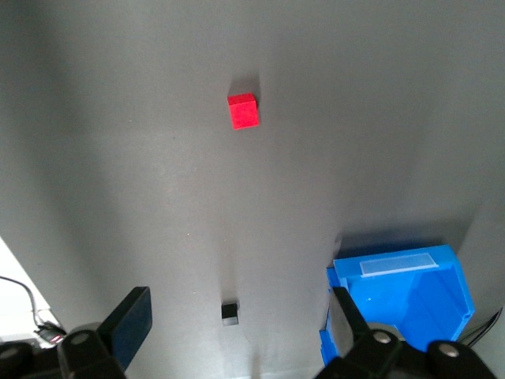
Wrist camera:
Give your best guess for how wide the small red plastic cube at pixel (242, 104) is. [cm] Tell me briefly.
Just about 3.4 centimeters.

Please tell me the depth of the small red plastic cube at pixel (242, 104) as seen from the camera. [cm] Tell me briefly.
Its depth is about 39.7 centimeters.

